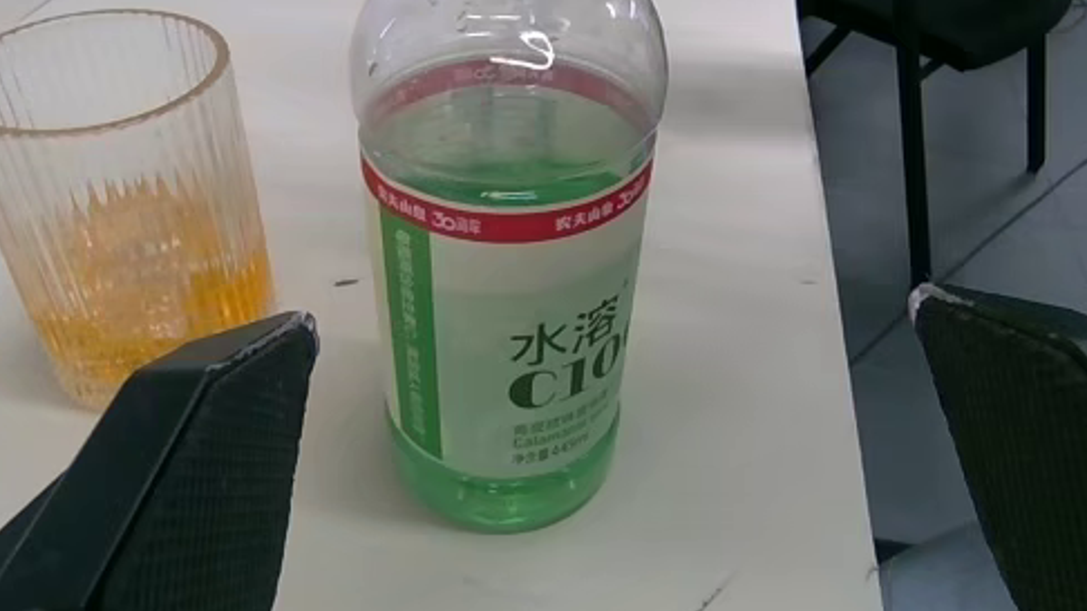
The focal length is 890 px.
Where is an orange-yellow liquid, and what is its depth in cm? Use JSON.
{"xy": [115, 271], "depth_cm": 22.1}
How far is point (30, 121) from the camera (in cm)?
23.8
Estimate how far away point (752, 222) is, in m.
0.329
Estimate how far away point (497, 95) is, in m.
0.160
